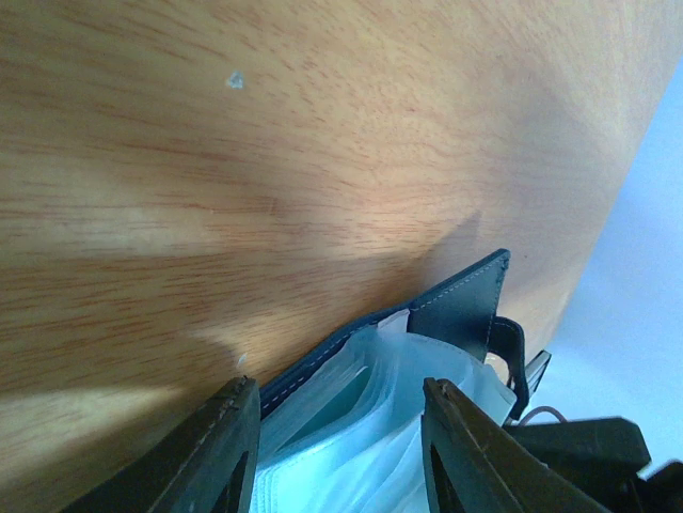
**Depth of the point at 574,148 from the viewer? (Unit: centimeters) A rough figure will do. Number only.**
27

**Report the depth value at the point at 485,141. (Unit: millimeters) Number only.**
157

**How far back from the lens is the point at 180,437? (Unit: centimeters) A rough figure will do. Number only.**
7

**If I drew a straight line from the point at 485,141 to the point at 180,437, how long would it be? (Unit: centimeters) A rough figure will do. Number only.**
14

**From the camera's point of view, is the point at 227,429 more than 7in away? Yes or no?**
No

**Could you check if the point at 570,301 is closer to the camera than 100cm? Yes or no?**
Yes

